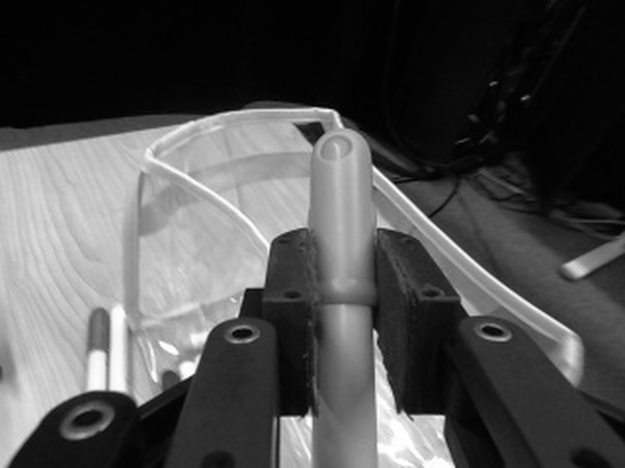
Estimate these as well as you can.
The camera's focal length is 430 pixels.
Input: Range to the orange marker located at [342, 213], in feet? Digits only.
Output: 0.4
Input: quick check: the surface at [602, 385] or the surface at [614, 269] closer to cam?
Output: surface at [602, 385]
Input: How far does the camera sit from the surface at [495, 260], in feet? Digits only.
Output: 5.2
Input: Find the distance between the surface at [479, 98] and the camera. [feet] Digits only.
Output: 5.4
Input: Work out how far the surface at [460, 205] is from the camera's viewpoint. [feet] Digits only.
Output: 5.9
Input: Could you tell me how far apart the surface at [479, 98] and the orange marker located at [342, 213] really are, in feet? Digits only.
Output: 5.8
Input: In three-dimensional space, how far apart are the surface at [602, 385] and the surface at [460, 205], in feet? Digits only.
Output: 2.7
